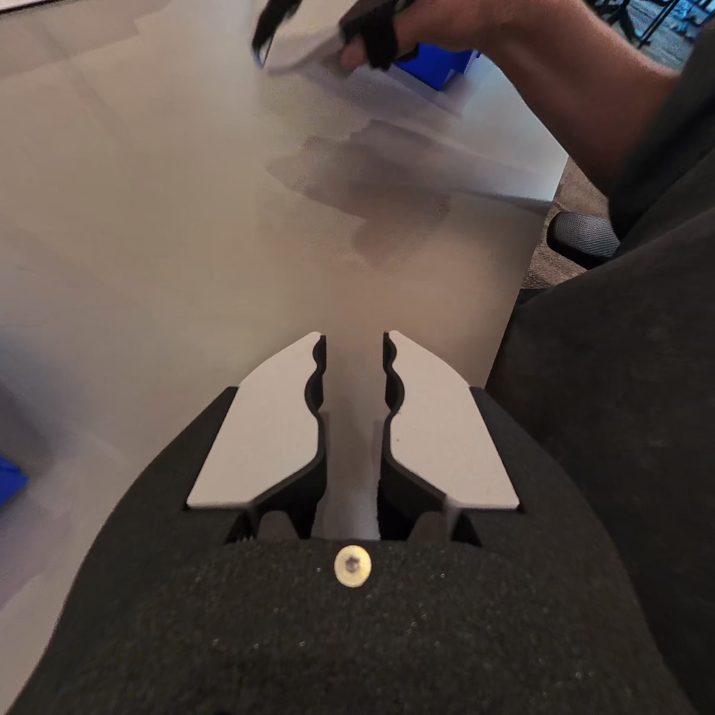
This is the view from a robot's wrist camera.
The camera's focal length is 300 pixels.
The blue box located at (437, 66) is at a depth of 34.8 cm.
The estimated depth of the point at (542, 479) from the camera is 6.7 cm.
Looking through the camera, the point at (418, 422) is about 8.1 cm away.
